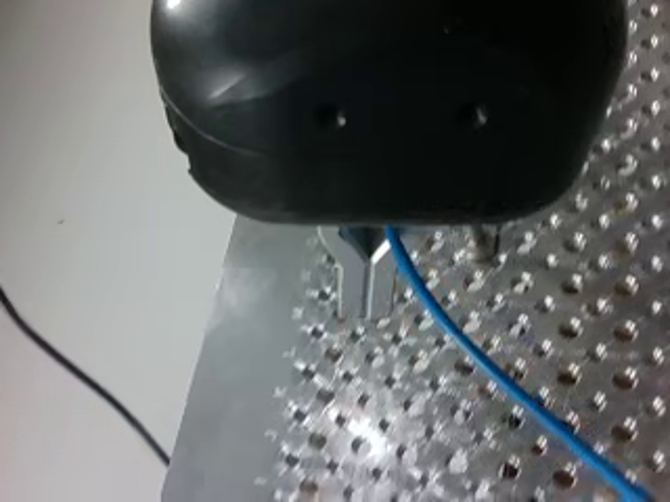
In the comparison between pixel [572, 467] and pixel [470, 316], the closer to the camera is pixel [572, 467].
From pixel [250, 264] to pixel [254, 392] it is 6.9 cm.
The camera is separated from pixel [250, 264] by 33.5 cm.
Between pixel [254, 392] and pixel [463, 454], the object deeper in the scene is pixel [254, 392].
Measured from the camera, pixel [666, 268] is 26.4 cm away.
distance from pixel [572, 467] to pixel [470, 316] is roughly 7.3 cm
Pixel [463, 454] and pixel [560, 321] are 6.9 cm apart.
